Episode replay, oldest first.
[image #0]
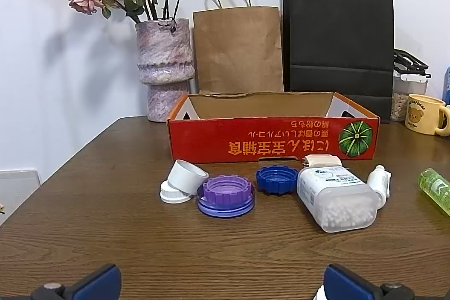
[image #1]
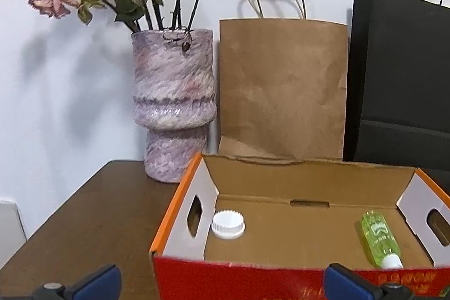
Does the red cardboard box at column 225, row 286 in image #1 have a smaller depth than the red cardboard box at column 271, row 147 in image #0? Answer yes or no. yes
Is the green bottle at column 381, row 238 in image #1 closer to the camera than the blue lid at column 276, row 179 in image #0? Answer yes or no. yes
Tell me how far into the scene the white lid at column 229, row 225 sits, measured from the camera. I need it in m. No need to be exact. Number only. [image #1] 0.37
